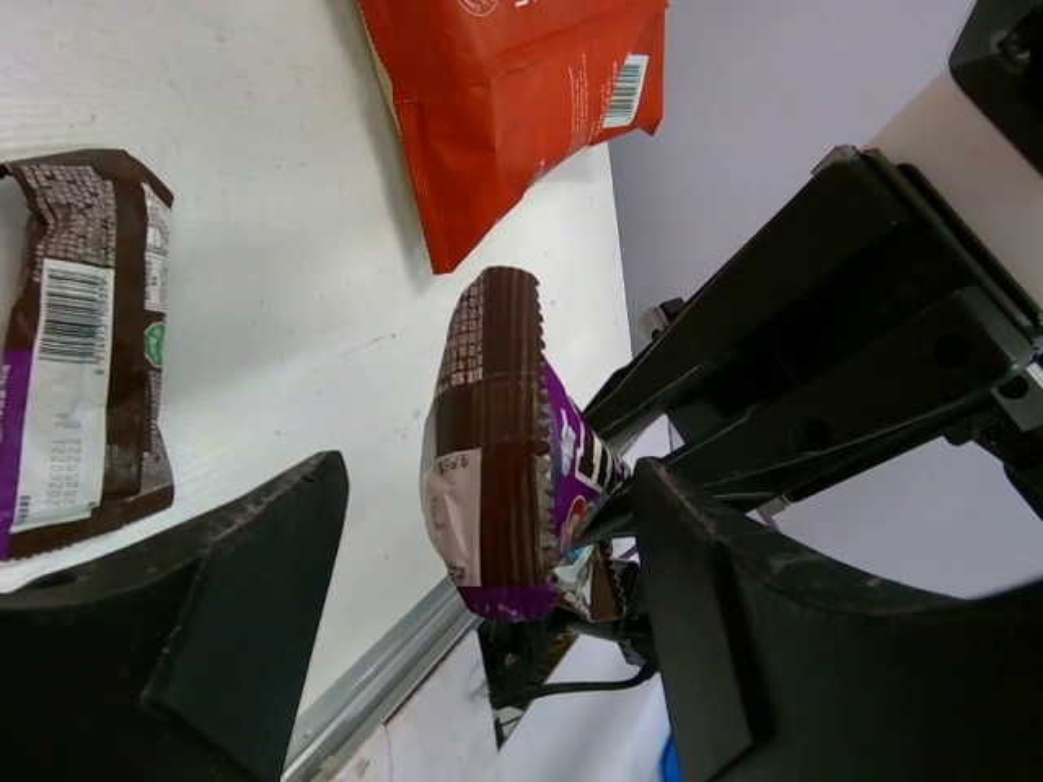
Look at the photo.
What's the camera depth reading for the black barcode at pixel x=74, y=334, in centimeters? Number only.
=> 19.6
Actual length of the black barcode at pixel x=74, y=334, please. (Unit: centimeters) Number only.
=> 2.8
